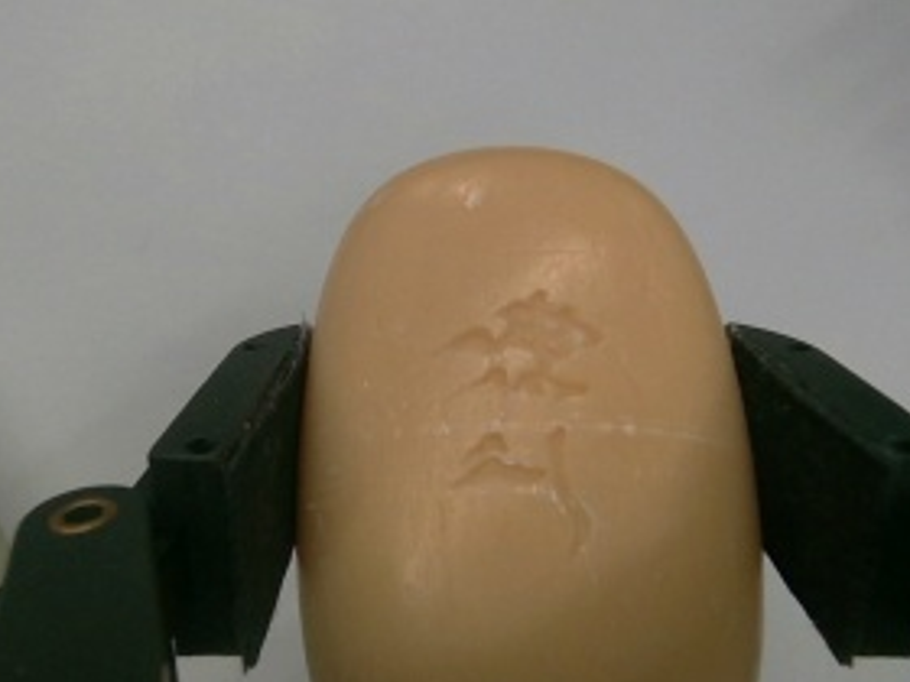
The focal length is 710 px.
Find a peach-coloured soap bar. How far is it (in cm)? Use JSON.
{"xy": [531, 511], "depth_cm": 7.2}
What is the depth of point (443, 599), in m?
0.070
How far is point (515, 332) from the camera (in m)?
0.080
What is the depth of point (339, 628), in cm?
7.3
